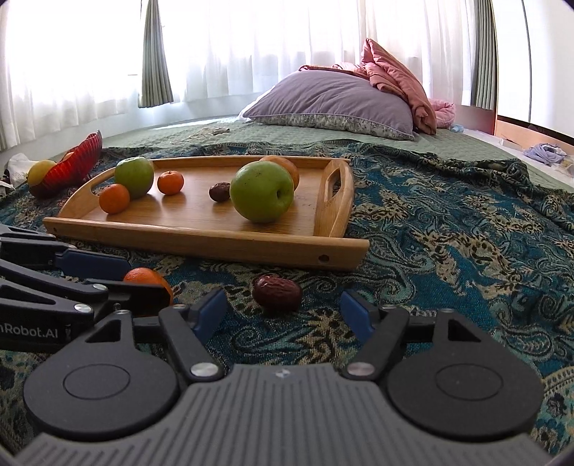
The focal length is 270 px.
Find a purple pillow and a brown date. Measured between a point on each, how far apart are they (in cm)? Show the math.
Purple pillow: at (334, 100), depth ≈ 85.5 cm
Brown date: at (276, 296), depth ≈ 15.5 cm
Gap across the image ≈ 52.0 cm
Depth gap = 85.5 − 15.5 = 70.0 cm
Total distance = √(gap across the image² + depth gap²) = √(52.0² + 70.0²) = 87.2 cm
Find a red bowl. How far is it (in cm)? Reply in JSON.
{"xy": [72, 165], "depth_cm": 38.7}
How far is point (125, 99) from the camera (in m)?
1.357
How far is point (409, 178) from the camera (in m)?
0.359
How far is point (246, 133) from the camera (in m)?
0.832
